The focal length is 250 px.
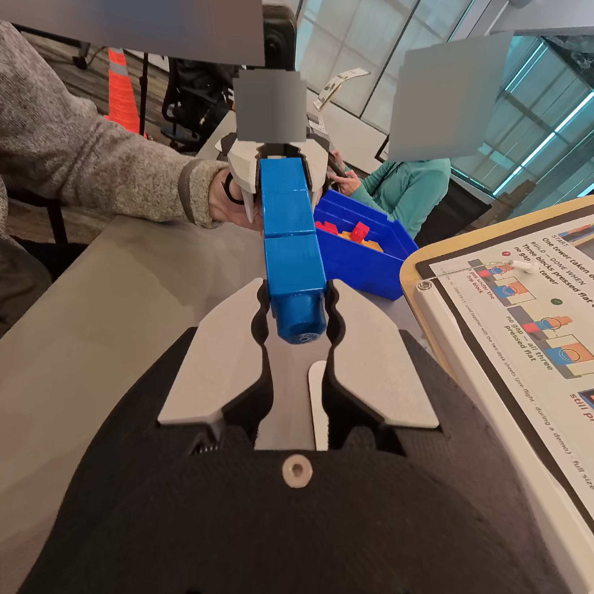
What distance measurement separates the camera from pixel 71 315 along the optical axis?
0.255 meters

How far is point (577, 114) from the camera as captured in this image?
4.292m

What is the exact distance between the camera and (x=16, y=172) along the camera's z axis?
0.311 m

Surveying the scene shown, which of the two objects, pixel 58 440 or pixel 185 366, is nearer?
pixel 185 366

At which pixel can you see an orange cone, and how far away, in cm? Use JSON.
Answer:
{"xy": [120, 93], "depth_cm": 193.2}

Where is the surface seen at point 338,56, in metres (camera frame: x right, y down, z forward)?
(0.658, -3.772, 3.913)

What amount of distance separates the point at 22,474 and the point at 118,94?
272.2 cm

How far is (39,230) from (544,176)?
282.93 inches

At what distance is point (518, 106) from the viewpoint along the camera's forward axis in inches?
168.33

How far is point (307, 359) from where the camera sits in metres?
0.343

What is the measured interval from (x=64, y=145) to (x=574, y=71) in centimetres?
670.2

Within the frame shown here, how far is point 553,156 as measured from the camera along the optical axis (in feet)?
15.393

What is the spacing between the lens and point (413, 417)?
65 millimetres

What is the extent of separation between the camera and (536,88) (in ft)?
13.428

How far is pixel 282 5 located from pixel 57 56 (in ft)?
13.568

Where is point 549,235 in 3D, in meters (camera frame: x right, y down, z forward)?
(0.237, -0.058, 0.234)

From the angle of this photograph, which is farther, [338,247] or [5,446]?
[338,247]

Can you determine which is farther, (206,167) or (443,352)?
(206,167)
